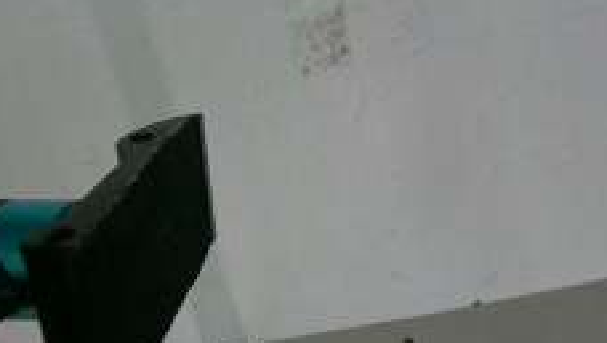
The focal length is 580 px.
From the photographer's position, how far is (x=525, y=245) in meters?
0.258

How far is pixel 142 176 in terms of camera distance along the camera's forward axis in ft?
0.270

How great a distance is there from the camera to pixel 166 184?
9.0 centimetres

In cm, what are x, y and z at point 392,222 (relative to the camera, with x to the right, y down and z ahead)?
(4.1, 2.3, 26.0)

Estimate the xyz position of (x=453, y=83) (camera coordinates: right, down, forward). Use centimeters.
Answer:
(6.3, -3.7, 23.4)

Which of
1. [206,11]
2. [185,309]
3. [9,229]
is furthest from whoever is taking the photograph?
[185,309]

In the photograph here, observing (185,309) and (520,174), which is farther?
(185,309)

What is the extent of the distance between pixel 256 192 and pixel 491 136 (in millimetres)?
105

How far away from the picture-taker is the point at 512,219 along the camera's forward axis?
25.4 centimetres

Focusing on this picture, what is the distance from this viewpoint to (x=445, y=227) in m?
0.258

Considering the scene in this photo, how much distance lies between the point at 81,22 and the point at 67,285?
0.200 meters

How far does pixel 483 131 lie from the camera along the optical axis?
24.0 cm

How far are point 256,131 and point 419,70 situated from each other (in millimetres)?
74

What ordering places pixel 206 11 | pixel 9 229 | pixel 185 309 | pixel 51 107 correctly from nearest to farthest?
pixel 9 229, pixel 206 11, pixel 51 107, pixel 185 309

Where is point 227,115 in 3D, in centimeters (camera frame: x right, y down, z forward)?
(-3.1, -2.4, 25.0)

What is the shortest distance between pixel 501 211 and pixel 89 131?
0.184 m

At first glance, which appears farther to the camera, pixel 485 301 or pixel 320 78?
pixel 485 301

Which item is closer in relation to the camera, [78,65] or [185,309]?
[78,65]

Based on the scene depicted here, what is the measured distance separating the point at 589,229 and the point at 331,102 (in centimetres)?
13.1

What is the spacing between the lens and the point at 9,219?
3.20 inches

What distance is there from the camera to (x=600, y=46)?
0.221m

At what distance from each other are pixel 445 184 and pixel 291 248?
7.6 centimetres

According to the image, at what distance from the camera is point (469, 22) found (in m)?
0.224
